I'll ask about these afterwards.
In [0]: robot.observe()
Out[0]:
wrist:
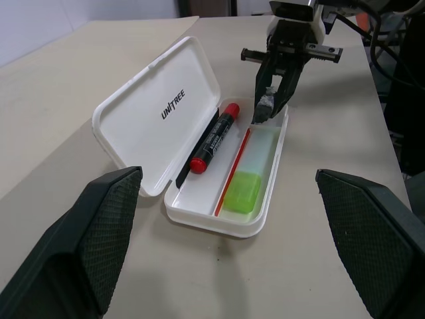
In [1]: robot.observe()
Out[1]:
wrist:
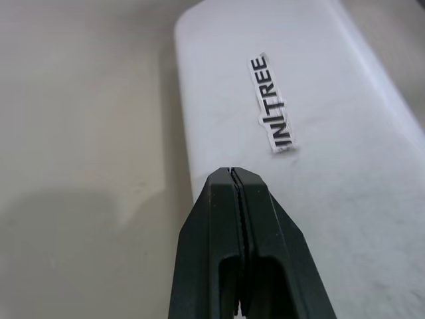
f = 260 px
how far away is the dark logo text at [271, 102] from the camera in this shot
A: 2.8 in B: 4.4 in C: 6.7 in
B
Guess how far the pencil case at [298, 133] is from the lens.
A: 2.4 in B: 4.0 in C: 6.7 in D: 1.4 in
B
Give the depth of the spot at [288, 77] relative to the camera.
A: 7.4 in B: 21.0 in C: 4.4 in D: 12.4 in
C
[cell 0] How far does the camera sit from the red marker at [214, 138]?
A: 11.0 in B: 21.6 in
A
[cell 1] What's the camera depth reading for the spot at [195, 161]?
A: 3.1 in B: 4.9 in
B
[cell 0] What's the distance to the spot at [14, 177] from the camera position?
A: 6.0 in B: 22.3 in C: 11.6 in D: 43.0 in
C
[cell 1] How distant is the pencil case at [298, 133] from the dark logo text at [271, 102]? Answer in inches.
0.7 in.
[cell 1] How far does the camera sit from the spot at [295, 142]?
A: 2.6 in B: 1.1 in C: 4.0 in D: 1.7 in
C
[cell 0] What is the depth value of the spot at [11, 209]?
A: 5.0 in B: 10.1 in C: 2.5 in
B
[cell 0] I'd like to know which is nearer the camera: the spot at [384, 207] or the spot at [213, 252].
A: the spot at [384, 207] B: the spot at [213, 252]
A
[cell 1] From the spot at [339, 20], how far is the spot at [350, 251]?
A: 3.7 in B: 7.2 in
A
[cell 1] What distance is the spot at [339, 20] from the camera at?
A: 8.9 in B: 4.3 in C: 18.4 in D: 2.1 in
B
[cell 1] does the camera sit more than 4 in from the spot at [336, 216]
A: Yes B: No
B
